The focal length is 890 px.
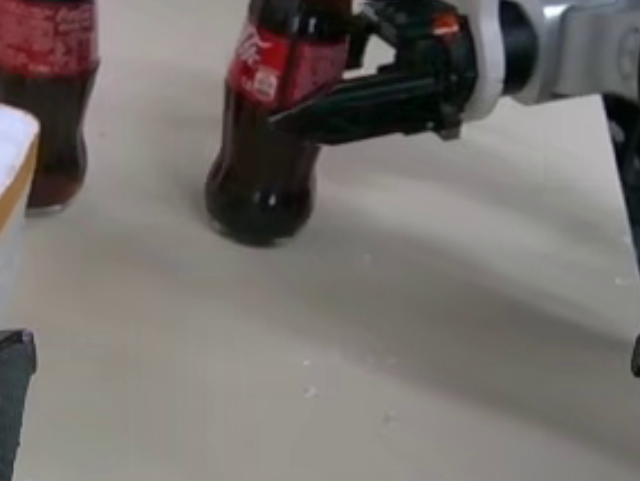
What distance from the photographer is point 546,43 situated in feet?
1.426

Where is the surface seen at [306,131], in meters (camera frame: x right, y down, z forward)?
(-0.007, -0.049, 0.402)

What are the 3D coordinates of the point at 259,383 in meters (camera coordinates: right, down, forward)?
(-0.026, 0.060, 0.368)

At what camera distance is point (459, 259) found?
476 millimetres

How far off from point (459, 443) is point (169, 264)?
0.507ft

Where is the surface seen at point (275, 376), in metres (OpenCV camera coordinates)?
(-0.019, 0.058, 0.374)

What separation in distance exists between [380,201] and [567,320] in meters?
0.119

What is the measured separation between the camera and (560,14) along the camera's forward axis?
0.431m

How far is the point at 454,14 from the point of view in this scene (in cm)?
41.6

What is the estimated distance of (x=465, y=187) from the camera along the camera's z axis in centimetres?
54.1

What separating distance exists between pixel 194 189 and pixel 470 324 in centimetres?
15.7

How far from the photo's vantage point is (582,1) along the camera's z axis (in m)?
0.432

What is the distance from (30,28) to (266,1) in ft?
0.331

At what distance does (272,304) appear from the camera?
409 millimetres

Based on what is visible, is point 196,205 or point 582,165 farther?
point 582,165

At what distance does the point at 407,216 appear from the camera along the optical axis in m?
0.497

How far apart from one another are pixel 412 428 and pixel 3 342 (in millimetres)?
295

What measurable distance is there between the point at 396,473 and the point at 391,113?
0.523 ft

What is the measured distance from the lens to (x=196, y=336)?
1.248ft
